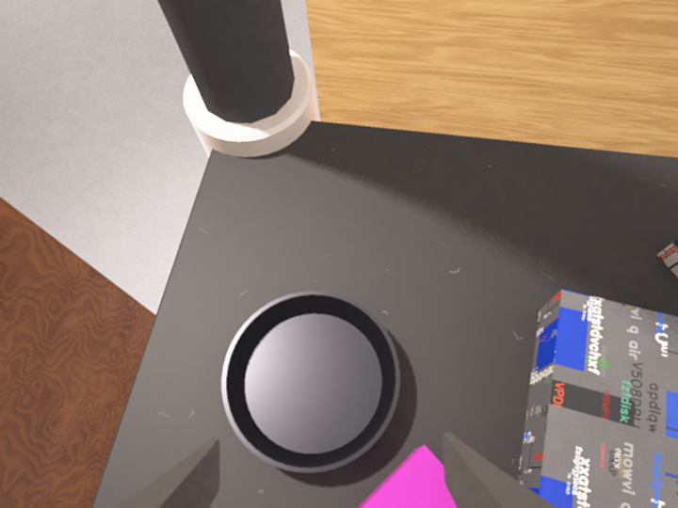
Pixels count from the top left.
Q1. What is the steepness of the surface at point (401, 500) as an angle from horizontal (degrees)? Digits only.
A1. 0

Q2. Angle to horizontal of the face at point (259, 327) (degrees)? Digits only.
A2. 62

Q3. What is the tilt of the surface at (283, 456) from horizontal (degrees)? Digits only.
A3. 63

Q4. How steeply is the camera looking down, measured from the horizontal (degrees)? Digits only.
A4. 65

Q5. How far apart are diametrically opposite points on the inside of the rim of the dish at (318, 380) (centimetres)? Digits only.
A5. 8.8

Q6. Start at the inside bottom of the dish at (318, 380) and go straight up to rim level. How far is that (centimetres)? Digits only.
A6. 1.4

